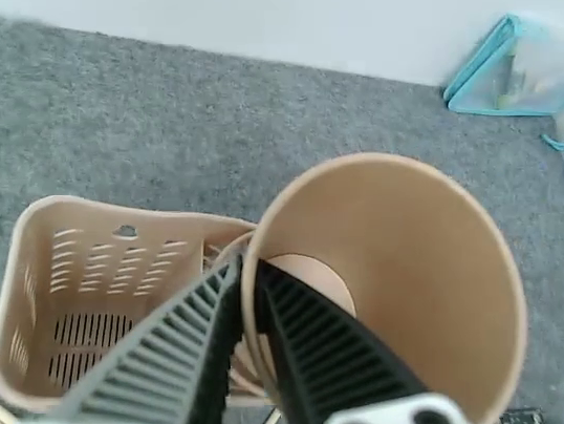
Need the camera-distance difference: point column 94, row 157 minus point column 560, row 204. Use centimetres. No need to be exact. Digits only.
-21
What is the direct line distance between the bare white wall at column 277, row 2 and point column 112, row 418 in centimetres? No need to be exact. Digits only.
41
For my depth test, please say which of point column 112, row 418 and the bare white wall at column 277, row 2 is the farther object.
bare white wall at column 277, row 2
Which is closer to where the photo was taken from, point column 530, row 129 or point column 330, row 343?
point column 330, row 343
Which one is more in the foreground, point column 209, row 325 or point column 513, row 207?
point column 209, row 325
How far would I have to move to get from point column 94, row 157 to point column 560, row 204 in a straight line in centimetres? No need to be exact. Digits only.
53
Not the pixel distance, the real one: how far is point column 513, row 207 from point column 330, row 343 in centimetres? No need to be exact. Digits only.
52
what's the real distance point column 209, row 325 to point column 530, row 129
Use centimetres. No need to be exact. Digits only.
60
